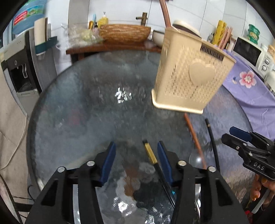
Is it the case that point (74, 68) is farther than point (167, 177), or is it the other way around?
point (74, 68)

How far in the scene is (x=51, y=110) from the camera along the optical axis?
0.178 meters

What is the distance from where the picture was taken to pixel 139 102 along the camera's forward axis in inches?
8.96

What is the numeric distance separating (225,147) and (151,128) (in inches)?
7.44

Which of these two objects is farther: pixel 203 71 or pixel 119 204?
pixel 203 71

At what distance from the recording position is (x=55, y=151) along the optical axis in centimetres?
12.9

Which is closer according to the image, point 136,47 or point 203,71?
point 203,71

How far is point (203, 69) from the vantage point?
141mm

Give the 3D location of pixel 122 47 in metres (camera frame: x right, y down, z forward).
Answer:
(-0.094, -0.419, 0.548)

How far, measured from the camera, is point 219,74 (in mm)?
142

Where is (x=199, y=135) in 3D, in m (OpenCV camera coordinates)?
(0.129, 0.040, 0.189)

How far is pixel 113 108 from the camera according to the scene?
0.205 metres

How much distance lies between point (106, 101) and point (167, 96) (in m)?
0.125

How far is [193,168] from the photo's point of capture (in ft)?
0.219

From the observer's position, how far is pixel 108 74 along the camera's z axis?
0.950 ft

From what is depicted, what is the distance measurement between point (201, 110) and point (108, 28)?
687 millimetres

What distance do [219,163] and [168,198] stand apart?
0.433 feet
